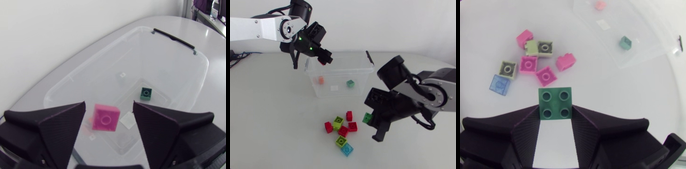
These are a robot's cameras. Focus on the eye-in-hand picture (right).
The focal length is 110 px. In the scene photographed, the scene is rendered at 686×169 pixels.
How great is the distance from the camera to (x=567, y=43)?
0.791ft

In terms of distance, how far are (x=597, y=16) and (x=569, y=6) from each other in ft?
0.318

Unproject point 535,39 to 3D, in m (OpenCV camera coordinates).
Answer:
(-0.084, -0.104, 0.220)

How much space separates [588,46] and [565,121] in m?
0.185

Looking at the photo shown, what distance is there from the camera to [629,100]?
0.261 m

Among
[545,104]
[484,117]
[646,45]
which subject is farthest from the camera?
[646,45]

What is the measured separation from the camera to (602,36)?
0.278 meters

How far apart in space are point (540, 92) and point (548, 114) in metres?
0.021

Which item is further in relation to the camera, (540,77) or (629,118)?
(629,118)

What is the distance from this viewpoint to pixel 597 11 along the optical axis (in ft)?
0.997

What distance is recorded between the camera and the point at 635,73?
289 millimetres

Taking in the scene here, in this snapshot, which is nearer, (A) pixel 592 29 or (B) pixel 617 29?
(A) pixel 592 29

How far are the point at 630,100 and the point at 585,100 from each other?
5.48 inches

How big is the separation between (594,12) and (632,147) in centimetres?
37.9

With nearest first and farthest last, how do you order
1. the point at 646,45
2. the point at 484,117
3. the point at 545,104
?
the point at 545,104 → the point at 484,117 → the point at 646,45

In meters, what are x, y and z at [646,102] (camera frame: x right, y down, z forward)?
(0.242, 0.061, 0.285)

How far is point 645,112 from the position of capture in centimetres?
27.7

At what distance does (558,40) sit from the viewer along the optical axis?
23.5 centimetres

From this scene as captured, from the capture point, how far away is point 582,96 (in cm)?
22.4

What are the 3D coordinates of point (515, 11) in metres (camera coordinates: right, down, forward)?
(-0.157, -0.213, 0.221)

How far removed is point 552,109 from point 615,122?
2.26 inches

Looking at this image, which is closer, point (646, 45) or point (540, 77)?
point (540, 77)

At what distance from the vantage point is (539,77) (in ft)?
0.627
